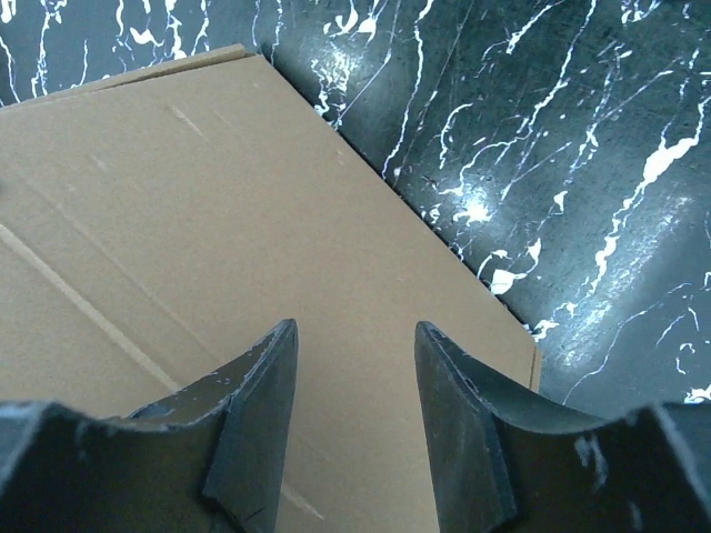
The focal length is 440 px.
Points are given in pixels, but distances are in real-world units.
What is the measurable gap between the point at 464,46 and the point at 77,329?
0.731 ft

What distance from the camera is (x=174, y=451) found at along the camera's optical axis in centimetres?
5.1

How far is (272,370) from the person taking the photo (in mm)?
105

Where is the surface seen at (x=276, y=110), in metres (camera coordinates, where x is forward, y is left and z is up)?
(0.239, 0.046, 0.089)

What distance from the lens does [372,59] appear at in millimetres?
248

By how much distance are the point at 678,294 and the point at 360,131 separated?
8.37 inches

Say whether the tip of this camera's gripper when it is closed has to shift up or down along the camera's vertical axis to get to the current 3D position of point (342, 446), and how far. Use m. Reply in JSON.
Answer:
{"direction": "down", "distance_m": 0.045}

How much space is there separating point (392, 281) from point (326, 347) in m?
0.064

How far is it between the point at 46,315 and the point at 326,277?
106mm

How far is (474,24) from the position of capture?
227 mm

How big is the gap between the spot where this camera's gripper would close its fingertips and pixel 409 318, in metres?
0.075

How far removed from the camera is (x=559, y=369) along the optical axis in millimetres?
296

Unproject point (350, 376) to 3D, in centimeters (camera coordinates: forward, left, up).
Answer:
(17.6, 0.4, -4.3)

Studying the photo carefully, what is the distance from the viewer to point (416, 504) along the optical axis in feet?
0.550

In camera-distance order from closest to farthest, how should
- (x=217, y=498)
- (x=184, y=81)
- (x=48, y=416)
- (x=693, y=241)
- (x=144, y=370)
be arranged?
(x=48, y=416)
(x=217, y=498)
(x=144, y=370)
(x=184, y=81)
(x=693, y=241)

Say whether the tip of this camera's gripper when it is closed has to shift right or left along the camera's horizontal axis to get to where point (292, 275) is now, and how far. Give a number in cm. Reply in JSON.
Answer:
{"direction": "left", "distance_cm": 2.7}

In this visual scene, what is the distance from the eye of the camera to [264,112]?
0.757ft

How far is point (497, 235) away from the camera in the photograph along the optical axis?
0.270 meters

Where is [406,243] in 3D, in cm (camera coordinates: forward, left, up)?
(25.3, -2.7, 1.6)

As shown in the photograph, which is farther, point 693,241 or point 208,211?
point 693,241

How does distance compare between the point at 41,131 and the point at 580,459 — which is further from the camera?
the point at 41,131

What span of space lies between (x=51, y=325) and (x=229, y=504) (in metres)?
0.084

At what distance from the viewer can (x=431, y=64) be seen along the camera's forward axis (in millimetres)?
241

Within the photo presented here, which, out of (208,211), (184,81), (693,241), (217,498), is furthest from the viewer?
(693,241)

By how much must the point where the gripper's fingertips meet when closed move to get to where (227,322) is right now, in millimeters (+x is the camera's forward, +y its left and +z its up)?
(4, 45, 1)

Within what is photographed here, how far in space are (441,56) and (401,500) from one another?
0.721 ft

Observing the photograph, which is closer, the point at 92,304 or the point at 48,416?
the point at 48,416
